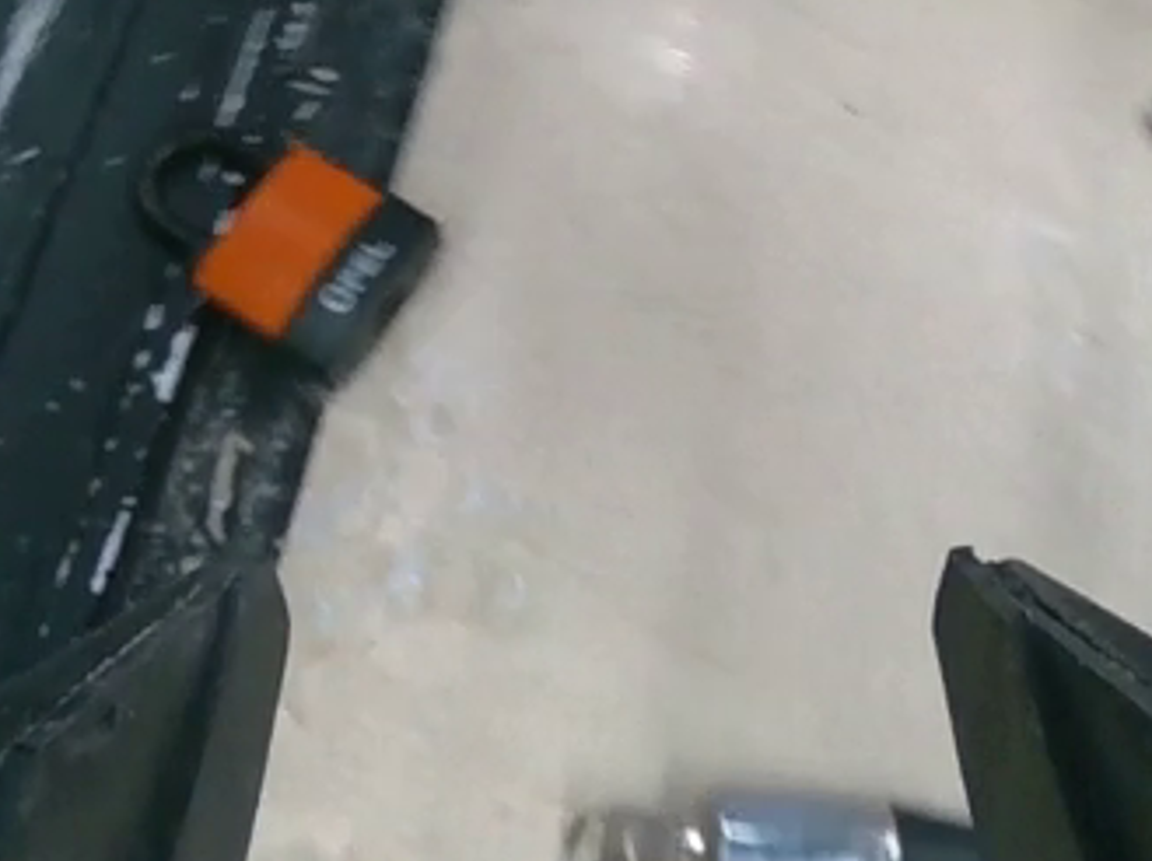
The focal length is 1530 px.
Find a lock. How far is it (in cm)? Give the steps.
Position in the image: (313, 264)
Endpoints: (226, 313), (322, 159)
Apparent size = √((322 - 226)² + (313 - 159)²) = 181 px
True size ≈ 4.3 cm
Depth = focal length · true size / apparent size = 1530 · 4.3 / 181 = 36.3 cm
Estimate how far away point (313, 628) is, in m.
0.349
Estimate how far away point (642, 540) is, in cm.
36.5
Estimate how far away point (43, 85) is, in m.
0.374
